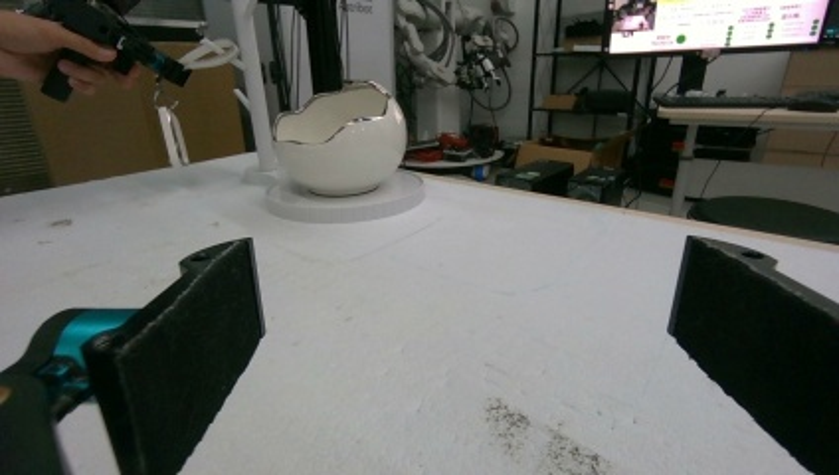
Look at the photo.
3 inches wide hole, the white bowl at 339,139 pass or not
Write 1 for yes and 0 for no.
0
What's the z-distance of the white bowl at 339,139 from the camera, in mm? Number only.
381
